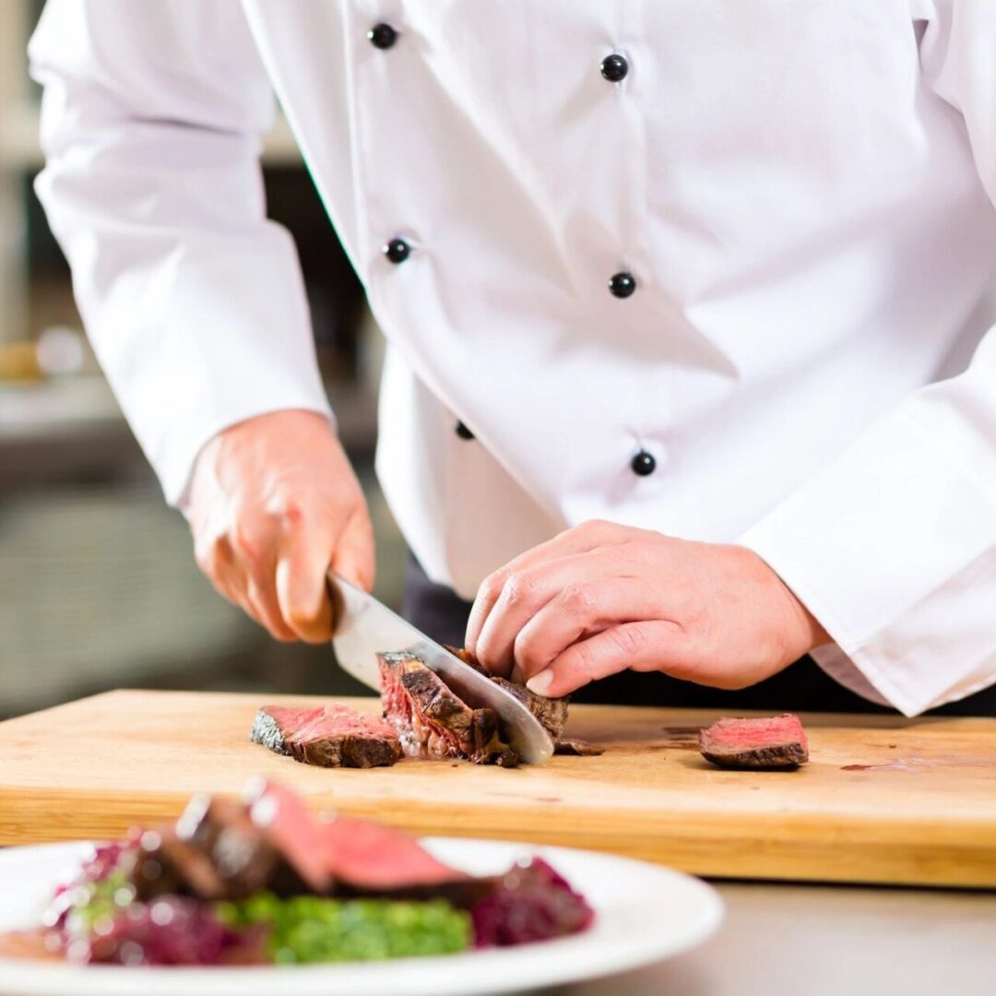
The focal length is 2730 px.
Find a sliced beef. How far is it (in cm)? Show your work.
Location: (273, 854)
Endpoints: (97, 851), (494, 882)
Size in pixels = √((494 − 97)² + (882 − 851)²) = 398 px
True size ≈ 14.1 cm
Depth = focal length × true size ÷ size in pixels = 2730 × 14.1 ÷ 398 = 96.7 cm
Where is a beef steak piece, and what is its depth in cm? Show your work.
Location: (327, 737)
Endpoints: (253, 725), (400, 747)
Size in pixels = √((400 − 253)² + (747 − 725)²) = 149 px
True size ≈ 7.1 cm
Depth = focal length × true size ÷ size in pixels = 2730 × 7.1 ÷ 149 = 130.1 cm
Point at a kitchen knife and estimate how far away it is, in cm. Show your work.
Location: (460, 678)
Endpoints: (331, 598), (550, 744)
Size in pixels = √((550 − 331)² + (744 − 598)²) = 263 px
True size ≈ 13.5 cm
Depth = focal length × true size ÷ size in pixels = 2730 × 13.5 ÷ 263 = 140.1 cm
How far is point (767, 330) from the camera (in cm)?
144.3
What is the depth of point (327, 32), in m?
1.530
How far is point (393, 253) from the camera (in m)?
1.498
